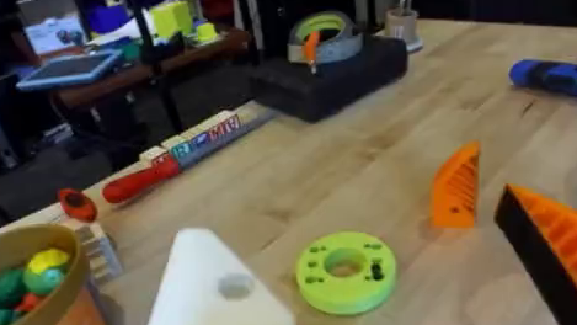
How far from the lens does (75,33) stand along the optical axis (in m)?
1.977

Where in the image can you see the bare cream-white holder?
(204, 304)

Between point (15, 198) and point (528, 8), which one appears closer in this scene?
point (528, 8)

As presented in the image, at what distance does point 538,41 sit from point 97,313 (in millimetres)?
843

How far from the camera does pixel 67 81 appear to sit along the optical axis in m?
1.453

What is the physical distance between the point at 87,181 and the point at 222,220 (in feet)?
7.229

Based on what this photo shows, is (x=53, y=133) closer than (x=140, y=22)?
No

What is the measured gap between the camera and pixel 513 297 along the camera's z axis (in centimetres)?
36.1

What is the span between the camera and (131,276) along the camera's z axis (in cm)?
47.0

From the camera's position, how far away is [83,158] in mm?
2753

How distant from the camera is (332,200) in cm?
51.9

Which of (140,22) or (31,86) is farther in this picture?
(31,86)

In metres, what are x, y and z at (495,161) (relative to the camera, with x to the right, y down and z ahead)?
(0.244, -0.001, 0.526)

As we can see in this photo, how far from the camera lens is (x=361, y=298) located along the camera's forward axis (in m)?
0.367

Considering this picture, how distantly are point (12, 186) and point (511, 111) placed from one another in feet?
9.049

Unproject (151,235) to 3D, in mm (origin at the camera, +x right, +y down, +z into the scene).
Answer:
(-159, 86, 523)

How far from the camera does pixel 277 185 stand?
56.7cm

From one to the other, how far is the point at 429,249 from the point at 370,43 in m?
0.458

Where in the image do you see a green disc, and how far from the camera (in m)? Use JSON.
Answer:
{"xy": [347, 270], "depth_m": 0.417}
